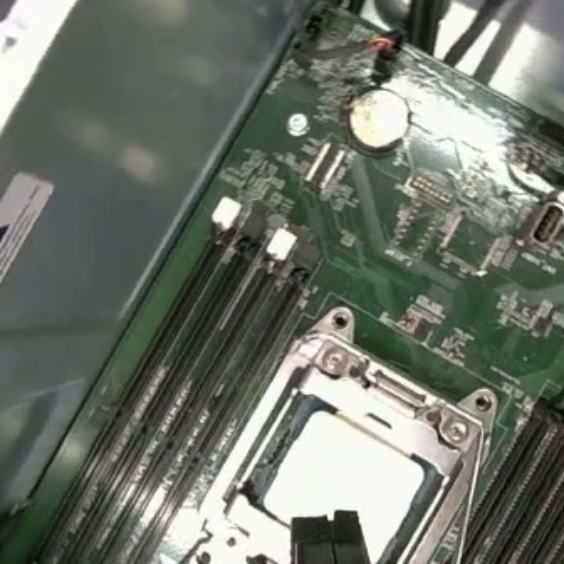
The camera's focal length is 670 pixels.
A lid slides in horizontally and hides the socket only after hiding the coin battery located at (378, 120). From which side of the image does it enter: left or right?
Right
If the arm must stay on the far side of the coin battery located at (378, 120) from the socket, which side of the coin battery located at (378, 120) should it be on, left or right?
Right
